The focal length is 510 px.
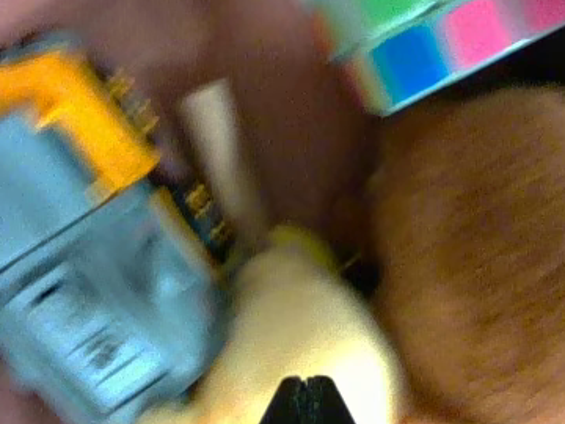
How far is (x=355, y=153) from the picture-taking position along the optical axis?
0.187 metres

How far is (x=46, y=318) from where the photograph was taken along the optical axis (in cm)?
12.1

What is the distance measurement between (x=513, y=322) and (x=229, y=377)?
0.072m

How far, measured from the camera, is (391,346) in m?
0.136

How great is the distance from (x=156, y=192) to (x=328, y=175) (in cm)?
6.7

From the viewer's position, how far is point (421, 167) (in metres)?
0.130

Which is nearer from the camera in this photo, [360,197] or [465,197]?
[465,197]

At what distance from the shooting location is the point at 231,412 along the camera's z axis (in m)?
0.127

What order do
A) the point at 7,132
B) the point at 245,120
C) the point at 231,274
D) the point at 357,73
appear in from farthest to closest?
the point at 245,120 > the point at 231,274 > the point at 357,73 > the point at 7,132

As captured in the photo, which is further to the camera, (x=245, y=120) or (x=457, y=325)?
(x=245, y=120)

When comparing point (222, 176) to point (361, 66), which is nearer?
point (361, 66)

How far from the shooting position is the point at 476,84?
138 mm

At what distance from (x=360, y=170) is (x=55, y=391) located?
0.121 metres

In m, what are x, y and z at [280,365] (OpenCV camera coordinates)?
(0.000, 0.039, 0.129)

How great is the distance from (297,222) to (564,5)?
109 millimetres

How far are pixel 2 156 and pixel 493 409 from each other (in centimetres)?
13.1

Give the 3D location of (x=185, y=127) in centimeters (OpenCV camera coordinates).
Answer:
(-3.3, -2.9, 18.0)

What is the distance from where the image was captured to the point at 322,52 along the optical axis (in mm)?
179

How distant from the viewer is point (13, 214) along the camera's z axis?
0.117m

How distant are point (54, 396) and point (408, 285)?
0.094 meters

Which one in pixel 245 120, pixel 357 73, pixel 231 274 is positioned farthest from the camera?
pixel 245 120

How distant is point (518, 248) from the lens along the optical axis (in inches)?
4.59

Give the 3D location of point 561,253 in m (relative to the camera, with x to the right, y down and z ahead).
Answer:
(0.065, 0.010, 0.114)
